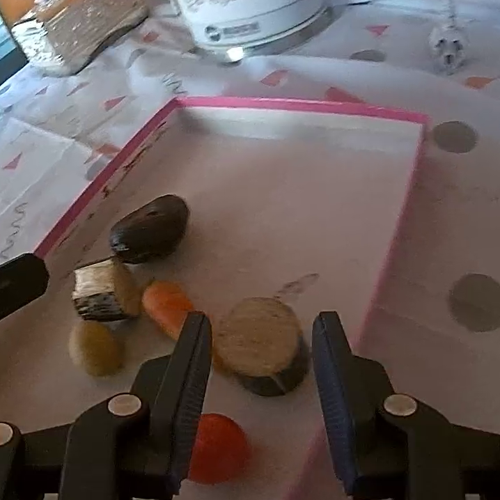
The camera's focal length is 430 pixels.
Suppose a robot must pull the small tan round fruit seen at <94, 349>, not push it, so it ends up further off-centre in the image. Which side of the small tan round fruit seen at <94, 349> should the gripper hold, right or left?
Left

Sweeping sideways from the photo's centre, which direction gets you to the edge without ever passing the small tan round fruit seen at <94, 349>, left or right?
Right

